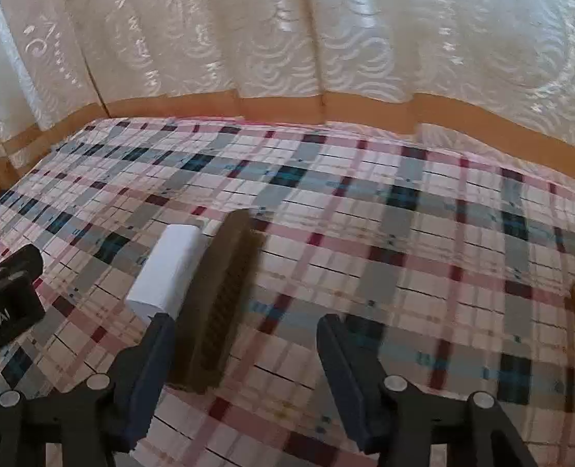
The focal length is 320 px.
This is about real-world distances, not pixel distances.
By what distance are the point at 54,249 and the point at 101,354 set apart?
0.382 feet

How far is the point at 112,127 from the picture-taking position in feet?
1.15

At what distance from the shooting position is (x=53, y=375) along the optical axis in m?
0.13

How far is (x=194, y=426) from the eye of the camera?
11.2cm

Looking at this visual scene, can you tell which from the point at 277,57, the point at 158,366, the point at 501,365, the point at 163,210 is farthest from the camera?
the point at 277,57

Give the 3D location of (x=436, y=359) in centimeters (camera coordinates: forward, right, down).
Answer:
(12.6, 7.0, 5.6)

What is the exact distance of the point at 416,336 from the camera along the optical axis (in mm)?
135

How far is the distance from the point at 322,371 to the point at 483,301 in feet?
0.31

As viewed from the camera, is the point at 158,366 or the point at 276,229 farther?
the point at 276,229

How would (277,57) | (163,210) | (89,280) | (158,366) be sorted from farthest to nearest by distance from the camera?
(277,57) > (163,210) > (89,280) > (158,366)

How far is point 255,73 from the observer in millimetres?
265

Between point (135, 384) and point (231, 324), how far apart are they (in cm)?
7.1

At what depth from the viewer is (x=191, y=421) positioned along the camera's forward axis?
11.3 cm

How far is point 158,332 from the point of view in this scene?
9.3 cm

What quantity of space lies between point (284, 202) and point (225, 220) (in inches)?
2.20

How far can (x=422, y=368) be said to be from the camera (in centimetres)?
12.4

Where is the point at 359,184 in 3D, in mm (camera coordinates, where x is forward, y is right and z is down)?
(217, 51, -34)

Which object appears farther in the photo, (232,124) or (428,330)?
(232,124)

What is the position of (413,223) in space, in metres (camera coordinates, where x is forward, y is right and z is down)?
(0.186, 0.079, -0.006)

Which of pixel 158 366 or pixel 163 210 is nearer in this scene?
pixel 158 366

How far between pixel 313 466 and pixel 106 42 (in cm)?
42.9

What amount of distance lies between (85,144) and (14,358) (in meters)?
0.30

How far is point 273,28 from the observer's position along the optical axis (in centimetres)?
22.3
